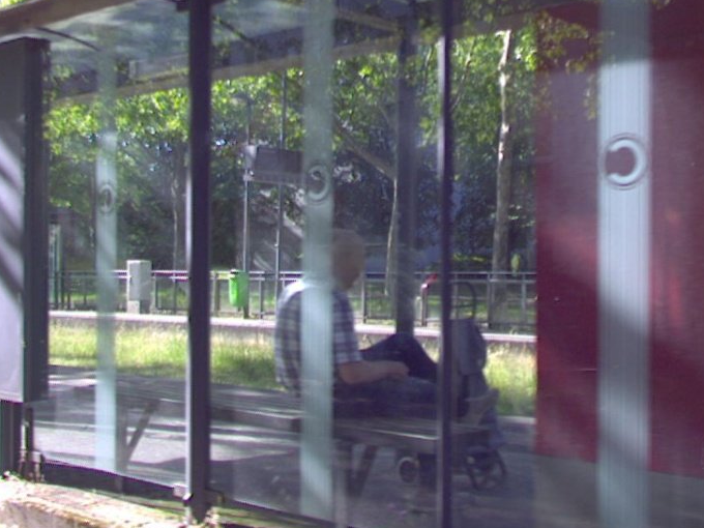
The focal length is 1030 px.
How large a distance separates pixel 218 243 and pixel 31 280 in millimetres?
1438

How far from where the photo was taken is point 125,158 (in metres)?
4.97

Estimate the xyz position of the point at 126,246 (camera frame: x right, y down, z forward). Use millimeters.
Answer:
(-1059, -78, 4873)

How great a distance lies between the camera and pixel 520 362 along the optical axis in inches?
551

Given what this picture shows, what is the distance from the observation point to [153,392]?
855 centimetres

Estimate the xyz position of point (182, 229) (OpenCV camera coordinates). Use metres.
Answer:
(-0.71, -0.14, 4.37)

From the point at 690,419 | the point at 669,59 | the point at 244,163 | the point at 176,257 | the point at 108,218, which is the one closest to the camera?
the point at 669,59

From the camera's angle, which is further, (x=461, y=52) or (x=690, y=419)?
(x=690, y=419)

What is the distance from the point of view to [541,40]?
3479 mm

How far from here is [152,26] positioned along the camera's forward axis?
6.65 meters

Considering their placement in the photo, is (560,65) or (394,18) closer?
(560,65)

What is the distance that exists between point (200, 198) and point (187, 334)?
0.56m

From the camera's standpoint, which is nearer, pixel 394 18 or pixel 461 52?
pixel 461 52

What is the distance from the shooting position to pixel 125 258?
4.95 metres

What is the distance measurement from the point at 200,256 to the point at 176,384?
197 inches

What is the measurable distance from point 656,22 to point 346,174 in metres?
1.28

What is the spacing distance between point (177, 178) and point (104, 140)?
723mm

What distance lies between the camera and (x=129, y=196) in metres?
5.02

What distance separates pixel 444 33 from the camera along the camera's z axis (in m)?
3.46

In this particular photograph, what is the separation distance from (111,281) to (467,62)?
216 centimetres

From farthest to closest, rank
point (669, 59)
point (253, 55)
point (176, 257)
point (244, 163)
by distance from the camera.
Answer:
1. point (244, 163)
2. point (253, 55)
3. point (176, 257)
4. point (669, 59)

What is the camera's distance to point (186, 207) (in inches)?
171

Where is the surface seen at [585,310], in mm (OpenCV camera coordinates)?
(767, 147, 3383)
